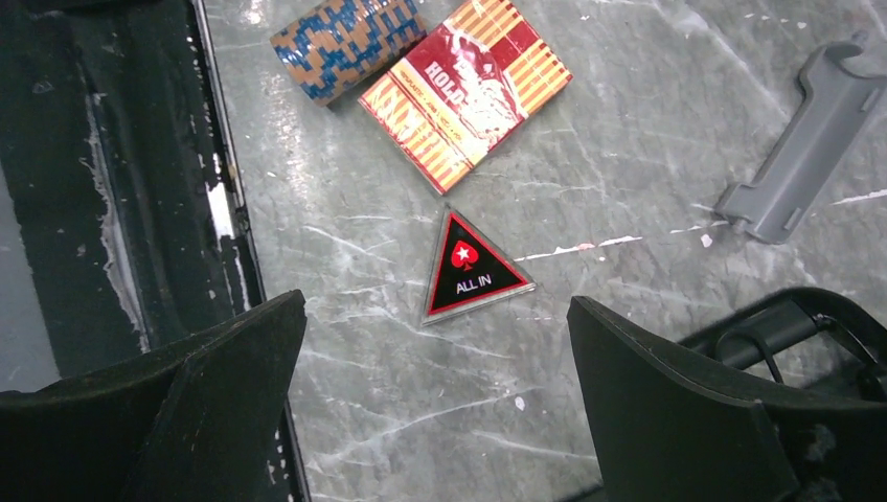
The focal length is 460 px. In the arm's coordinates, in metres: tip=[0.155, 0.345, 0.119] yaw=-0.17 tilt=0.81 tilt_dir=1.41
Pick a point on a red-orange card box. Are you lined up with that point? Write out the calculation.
Red-orange card box: at (465, 89)
Where the gripper would land if it went straight down: (443, 271)
Offset right in the picture ~ 0.011 m
Offset up in the picture ~ 0.094 m
Picture right, in the arm's axes = (cos(yaw), sin(yaw)) = (cos(-0.17), sin(-0.17)) = (0.986, -0.169)
Picture up, in the arm's axes = (-sin(yaw), cos(yaw)) = (0.169, 0.986)
Move = offset right * picture right + offset up * picture up = 0.011 * (0.986, -0.169) + 0.094 * (0.169, 0.986) = (0.027, 0.091) m
New position = tip + move = (0.155, 0.345) + (0.027, 0.091) = (0.182, 0.436) m
Length of the move = sqrt(0.027**2 + 0.091**2) = 0.095 m
Lined up (within 0.02 m)? 0.095 >= 0.02, so no
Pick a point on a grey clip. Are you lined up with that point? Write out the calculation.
Grey clip: at (800, 157)
Where the gripper would land if it went straight down: (443, 271)
Offset right in the picture ~ 0.194 m
Offset up in the picture ~ 0.063 m
Picture right, in the arm's axes = (cos(yaw), sin(yaw)) = (cos(-0.17), sin(-0.17)) = (0.986, -0.169)
Picture up, in the arm's axes = (-sin(yaw), cos(yaw)) = (0.169, 0.986)
Move = offset right * picture right + offset up * picture up = 0.194 * (0.986, -0.169) + 0.063 * (0.169, 0.986) = (0.202, 0.029) m
New position = tip + move = (0.155, 0.345) + (0.202, 0.029) = (0.357, 0.374) m
Length of the move = sqrt(0.202**2 + 0.029**2) = 0.204 m
Lined up (within 0.02 m)? 0.204 >= 0.02, so no
